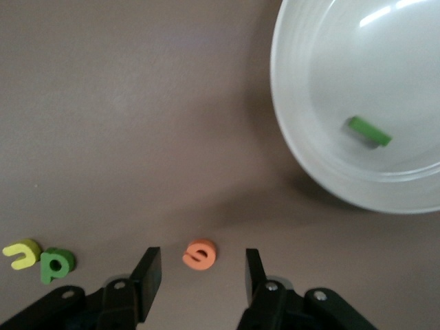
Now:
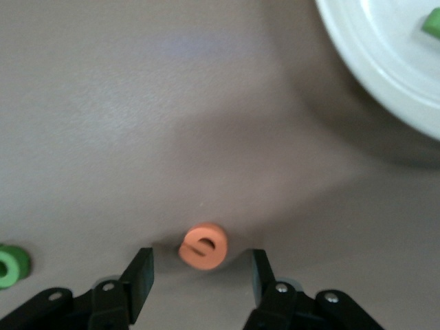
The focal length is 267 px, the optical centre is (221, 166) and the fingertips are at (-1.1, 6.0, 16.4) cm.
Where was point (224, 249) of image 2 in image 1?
[213, 257]
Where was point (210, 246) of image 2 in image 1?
[204, 255]
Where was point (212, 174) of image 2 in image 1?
[207, 207]
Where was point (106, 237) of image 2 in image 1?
[130, 247]
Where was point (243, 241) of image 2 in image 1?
[227, 252]
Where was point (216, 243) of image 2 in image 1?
[208, 253]
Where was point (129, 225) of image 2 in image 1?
[146, 239]
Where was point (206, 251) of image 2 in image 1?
[201, 258]
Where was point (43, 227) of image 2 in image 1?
[85, 237]
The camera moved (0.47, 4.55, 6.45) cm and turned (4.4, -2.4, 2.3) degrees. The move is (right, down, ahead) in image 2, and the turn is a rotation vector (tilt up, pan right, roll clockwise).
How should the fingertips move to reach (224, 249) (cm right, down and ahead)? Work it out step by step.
In image 1: (213, 257)
Lens distortion: small
Corrected for the turn = (213, 257) rotated by (-4.4, 2.4, -2.3) degrees = (228, 281)
Shift in y = 281 - 249 = 32 px
Pixels from centre = 281 - 166 = 115 px
Depth = (focal length * move down - pixels from centre * move ahead) / shift = (267 * 4.55 - 115 * 6.45) / 32 = (1214.85 - 741.75) / 32 = 473.1 / 32 = 14.8 cm
Right of the camera = (x - centre x) * depth / focal length = (224 - 221) * 14.8 / 267 = 0.2 cm
Down from the camera = (y - centre y) * depth / focal length = (249 - 166) * 14.8 / 267 = 4.6 cm
From the fingertips = (right, down, depth) - fingertips = (0.2, 4.6, 14.8) - (-1.1, 6.0, 16.4) = (1.3, -1.4, -1.6) cm
Would the fingertips close on that exact spot? maybe
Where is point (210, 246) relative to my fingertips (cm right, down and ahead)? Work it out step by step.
In image 1: (204, 255)
Lens distortion: small
Corrected for the turn = (204, 255) rotated by (-4.4, 2.4, -2.3) degrees = (219, 279)
Shift in y = 279 - 246 = 33 px
Pixels from centre = 279 - 166 = 113 px
Depth = (focal length * move down - pixels from centre * move ahead) / shift = (267 * 4.55 - 113 * 6.45) / 33 = (1214.85 - 728.85) / 33 = 486 / 33 = 14.7 cm
Right of the camera = (x - centre x) * depth / focal length = (210 - 221) * 14.7 / 267 = -0.6 cm
Down from the camera = (y - centre y) * depth / focal length = (246 - 166) * 14.7 / 267 = 4.4 cm
From the fingertips = (right, down, depth) - fingertips = (-0.6, 4.4, 14.7) - (-1.1, 6.0, 16.4) = (0.5, -1.6, -1.7) cm
Would the fingertips close on that exact spot? maybe
